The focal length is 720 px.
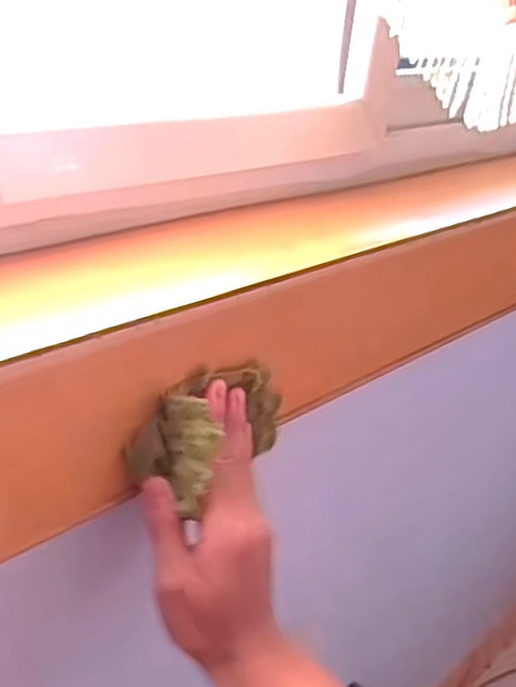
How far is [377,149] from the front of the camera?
63.4 centimetres

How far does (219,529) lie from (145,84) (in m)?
0.412

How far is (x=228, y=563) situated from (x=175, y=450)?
0.066 metres

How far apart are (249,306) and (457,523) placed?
1337 mm

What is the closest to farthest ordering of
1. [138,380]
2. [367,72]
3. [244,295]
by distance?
1. [138,380]
2. [244,295]
3. [367,72]

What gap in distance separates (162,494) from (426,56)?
1.139ft

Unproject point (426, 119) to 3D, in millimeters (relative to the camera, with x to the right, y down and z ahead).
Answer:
(140, -185, 642)

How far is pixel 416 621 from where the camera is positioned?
1.570m

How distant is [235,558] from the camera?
0.373m

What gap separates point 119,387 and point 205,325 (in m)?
0.065

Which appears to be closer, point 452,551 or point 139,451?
point 139,451

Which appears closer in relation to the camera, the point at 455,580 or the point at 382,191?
the point at 382,191

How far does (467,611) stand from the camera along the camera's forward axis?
1.517 m

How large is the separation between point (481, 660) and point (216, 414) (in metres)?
1.343

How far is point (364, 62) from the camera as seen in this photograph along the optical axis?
0.580 m

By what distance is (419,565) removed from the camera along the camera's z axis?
160.1cm

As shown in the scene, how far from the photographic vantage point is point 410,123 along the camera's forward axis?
2.131ft

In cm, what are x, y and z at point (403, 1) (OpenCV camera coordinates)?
(9.5, -22.6, 51.8)

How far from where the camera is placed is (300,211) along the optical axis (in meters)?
0.618

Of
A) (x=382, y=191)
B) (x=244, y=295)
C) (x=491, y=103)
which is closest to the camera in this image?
(x=244, y=295)

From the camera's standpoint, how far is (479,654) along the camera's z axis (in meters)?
1.489

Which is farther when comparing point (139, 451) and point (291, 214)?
point (291, 214)

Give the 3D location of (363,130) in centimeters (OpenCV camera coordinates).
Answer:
(8.3, -16.9, 61.3)
